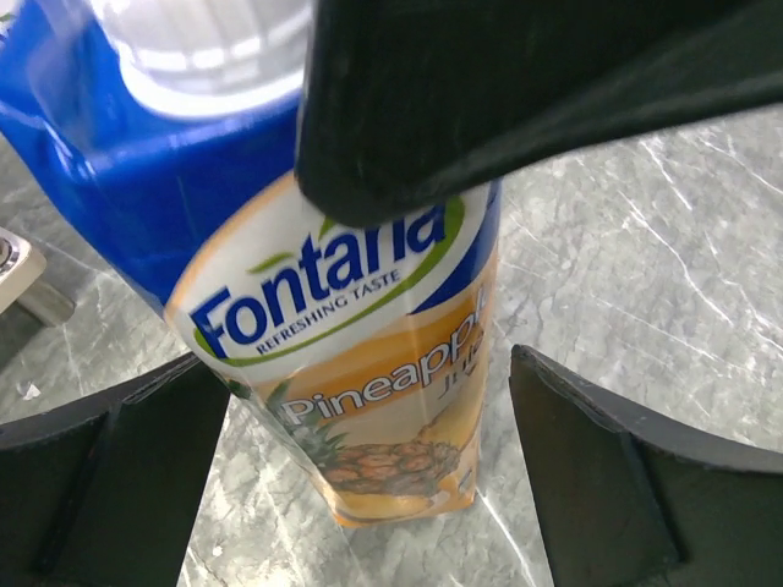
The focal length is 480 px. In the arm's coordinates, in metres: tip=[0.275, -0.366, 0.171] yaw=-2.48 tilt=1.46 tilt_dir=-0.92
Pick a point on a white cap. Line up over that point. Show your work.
White cap: pixel (197, 58)
Where the gripper would land: (376, 471)
Error right in the picture ≈ -0.016 m
Error up in the picture ≈ -0.019 m, ignoring height (the point only appears above the landing spot because of the viewpoint)
Picture right, in the arm's axes = (cos(yaw), sin(yaw)) = (cos(-2.48), sin(-2.48)) = (-0.789, -0.614)
Picture up, in the arm's axes = (-sin(yaw), cos(yaw)) = (0.614, -0.789)
Move = error right × picture right + error up × picture up = -0.016 × (-0.789, -0.614) + (-0.019) × (0.614, -0.789) = (0.001, 0.025) m
Goal = tip + move = (0.275, -0.366) + (0.001, 0.025) = (0.276, -0.341) m
Length of the move = √(0.001² + 0.025²) = 0.025 m
Lined up to begin with (within 0.02 m)? 0.025 ≥ 0.02, so no
